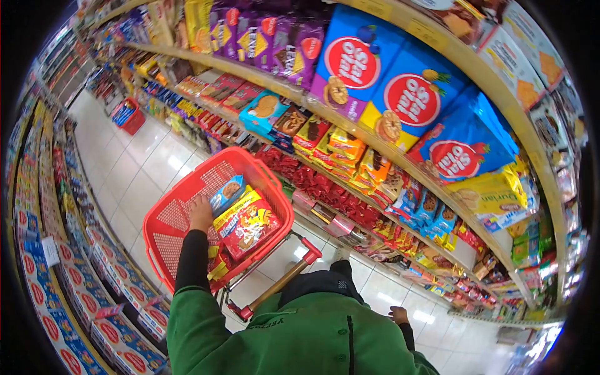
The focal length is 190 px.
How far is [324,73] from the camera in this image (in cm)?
30.2

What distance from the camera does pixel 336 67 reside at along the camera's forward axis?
11.07 inches

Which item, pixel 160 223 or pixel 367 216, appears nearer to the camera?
pixel 160 223

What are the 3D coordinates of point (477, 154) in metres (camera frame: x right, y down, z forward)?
(0.265, -0.053, 0.191)

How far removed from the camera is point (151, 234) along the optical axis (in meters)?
0.406

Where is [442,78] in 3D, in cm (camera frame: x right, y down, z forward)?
(21.3, -16.7, 19.1)

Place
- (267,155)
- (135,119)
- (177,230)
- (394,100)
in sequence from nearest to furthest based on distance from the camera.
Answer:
(394,100) → (177,230) → (267,155) → (135,119)

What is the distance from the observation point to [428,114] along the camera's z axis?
0.248 m

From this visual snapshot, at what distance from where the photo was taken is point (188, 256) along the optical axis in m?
0.322

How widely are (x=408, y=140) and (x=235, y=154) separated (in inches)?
16.66

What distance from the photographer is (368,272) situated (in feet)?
3.713

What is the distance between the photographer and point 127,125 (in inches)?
41.19

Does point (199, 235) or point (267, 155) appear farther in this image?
point (267, 155)

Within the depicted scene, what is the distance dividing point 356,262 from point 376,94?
106.9 cm

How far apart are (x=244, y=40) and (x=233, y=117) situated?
30.3 centimetres

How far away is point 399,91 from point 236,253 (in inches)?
19.91

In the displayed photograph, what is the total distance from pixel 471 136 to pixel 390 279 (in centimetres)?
119.9

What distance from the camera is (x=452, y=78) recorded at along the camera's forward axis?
0.178 m

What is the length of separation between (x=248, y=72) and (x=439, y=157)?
0.434 m

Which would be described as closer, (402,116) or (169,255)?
(402,116)

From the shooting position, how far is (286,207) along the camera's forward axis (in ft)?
1.446

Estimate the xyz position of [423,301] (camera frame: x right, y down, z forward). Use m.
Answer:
(0.980, 0.881, 1.099)

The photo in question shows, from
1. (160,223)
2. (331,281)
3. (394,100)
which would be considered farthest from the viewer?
(160,223)
